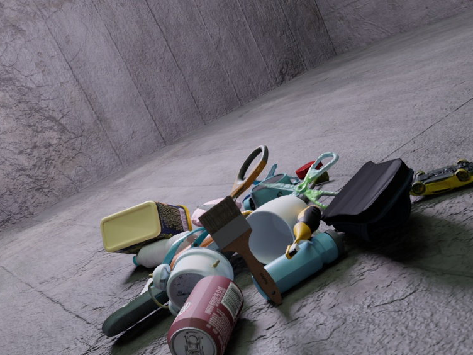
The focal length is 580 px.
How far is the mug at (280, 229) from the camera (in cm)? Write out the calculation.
Edge pixels: (249, 245), (308, 206)
Physical size across the view ≈ 10.0 cm
Size in pixels = √((308 - 249)² + (245 - 206)²) = 71 px
Depth = focal length × physical size / size in pixels = 580 × 10.0 / 71 = 81.7 cm
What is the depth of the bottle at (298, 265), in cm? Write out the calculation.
Edge pixels: (273, 280), (341, 237)
Physical size across the view ≈ 10.1 cm
Size in pixels = √((341 - 273)² + (280 - 237)²) = 80 px
Depth = focal length × physical size / size in pixels = 580 × 10.1 / 80 = 73.2 cm
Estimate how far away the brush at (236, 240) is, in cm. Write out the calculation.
Edge pixels: (213, 205), (282, 301)
Physical size across the view ≈ 13.5 cm
Size in pixels = √((282 - 213)² + (301 - 205)²) = 118 px
Depth = focal length × physical size / size in pixels = 580 × 13.5 / 118 = 66.4 cm
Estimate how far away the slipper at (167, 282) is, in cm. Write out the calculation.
Edge pixels: (102, 332), (227, 255)
Physical size across the view ≈ 21.3 cm
Size in pixels = √((227 - 102)² + (332 - 255)²) = 147 px
Depth = focal length × physical size / size in pixels = 580 × 21.3 / 147 = 84.0 cm
